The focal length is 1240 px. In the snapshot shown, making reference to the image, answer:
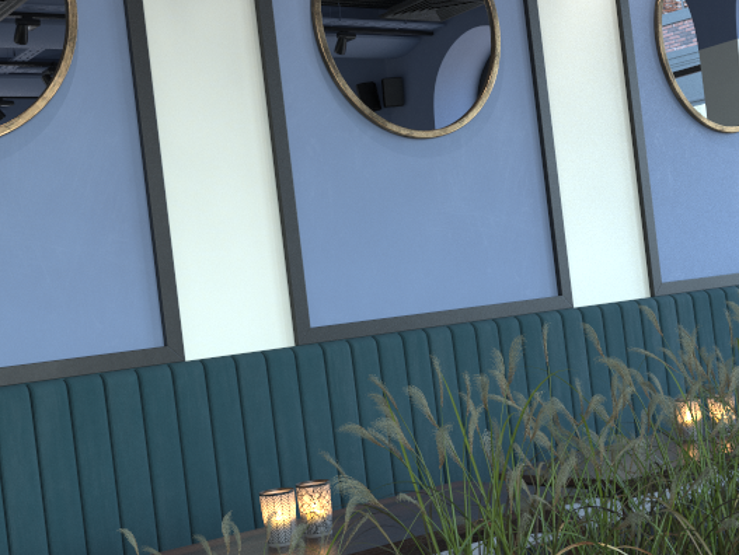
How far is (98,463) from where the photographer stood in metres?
3.69

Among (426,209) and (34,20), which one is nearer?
(34,20)

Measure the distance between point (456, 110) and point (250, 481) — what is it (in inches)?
64.0

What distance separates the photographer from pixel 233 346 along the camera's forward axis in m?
4.07

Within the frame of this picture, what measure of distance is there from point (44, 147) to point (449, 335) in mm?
1572

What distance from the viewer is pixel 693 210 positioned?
5444mm

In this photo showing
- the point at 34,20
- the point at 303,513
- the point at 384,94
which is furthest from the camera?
the point at 384,94

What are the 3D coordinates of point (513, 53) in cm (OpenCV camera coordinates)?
(57, -88, 490)

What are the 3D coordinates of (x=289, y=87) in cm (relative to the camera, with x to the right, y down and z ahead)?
(-27, -65, 428)

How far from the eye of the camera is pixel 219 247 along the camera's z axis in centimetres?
407

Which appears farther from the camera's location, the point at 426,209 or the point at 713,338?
the point at 713,338

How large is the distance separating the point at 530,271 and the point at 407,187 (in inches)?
26.0

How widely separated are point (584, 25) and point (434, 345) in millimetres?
1604

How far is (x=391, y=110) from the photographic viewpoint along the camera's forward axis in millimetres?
4510

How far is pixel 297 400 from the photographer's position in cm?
410

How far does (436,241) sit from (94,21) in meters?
1.46

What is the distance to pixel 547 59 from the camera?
5002mm

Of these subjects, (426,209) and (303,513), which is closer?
(303,513)

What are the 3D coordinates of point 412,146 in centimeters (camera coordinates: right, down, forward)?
(16, -48, 457)

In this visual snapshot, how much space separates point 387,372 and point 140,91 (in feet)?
4.12

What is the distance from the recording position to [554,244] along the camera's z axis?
16.1 feet

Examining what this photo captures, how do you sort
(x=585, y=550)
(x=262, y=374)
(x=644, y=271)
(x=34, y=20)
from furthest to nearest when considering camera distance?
(x=644, y=271), (x=262, y=374), (x=34, y=20), (x=585, y=550)

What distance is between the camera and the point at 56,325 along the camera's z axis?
3.74 meters
